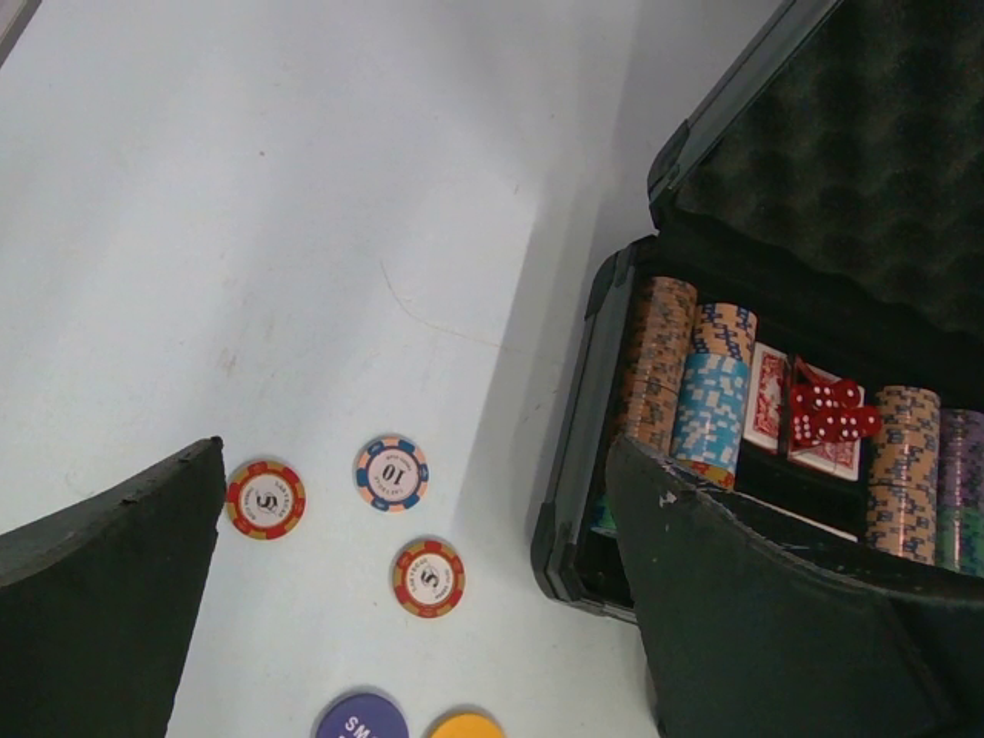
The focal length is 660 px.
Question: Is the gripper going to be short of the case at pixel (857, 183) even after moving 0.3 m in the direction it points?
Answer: no

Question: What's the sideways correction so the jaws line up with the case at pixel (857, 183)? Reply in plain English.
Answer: Maybe 0.241 m to the right.

